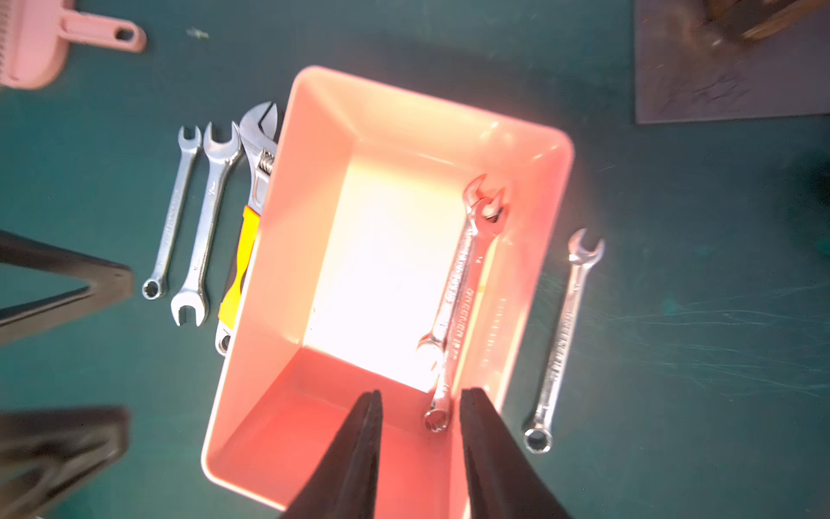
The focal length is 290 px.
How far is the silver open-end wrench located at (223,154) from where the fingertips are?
265 millimetres
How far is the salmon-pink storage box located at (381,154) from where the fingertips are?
196 millimetres
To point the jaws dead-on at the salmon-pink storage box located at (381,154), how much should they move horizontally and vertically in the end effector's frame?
left: 28 millimetres and up: 47 millimetres
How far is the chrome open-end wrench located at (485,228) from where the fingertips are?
167 millimetres
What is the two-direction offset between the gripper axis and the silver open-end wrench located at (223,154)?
left: 168 millimetres and up: 45 millimetres
